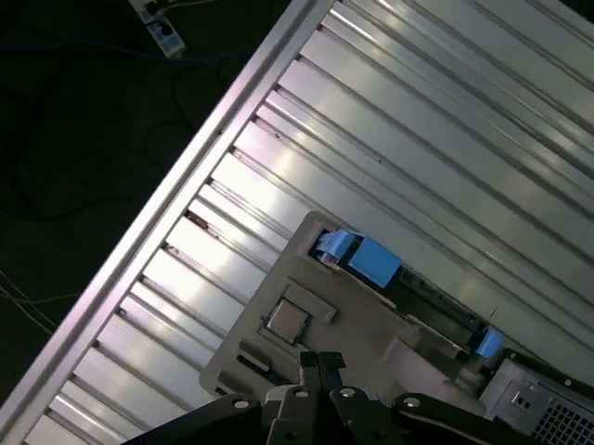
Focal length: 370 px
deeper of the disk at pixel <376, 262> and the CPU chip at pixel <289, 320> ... CPU chip
